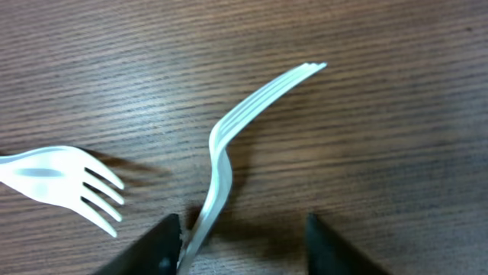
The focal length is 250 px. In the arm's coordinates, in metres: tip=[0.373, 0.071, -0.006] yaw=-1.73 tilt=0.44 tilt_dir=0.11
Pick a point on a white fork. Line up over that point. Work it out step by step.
White fork: at (43, 172)
Where the gripper would land: (243, 220)
Gap right in the picture: about -0.087 m
Gap up in the picture: about 0.017 m
Picture right, in the arm's axes = (cos(yaw), sin(yaw)) = (cos(-1.73), sin(-1.73)) = (-0.159, -0.987)
Picture up, in the arm's axes = (-sin(yaw), cos(yaw)) = (0.987, -0.159)
Move = gap right * picture right + gap up * picture up = -0.087 * (-0.159, -0.987) + 0.017 * (0.987, -0.159) = (0.031, 0.083) m
Goal = tip + move = (0.373, 0.071) + (0.031, 0.083) = (0.404, 0.154) m
Length of the move = sqrt(0.031^2 + 0.083^2) = 0.089 m
Already lined up (within 0.02 m)? 0.089 >= 0.02, so no
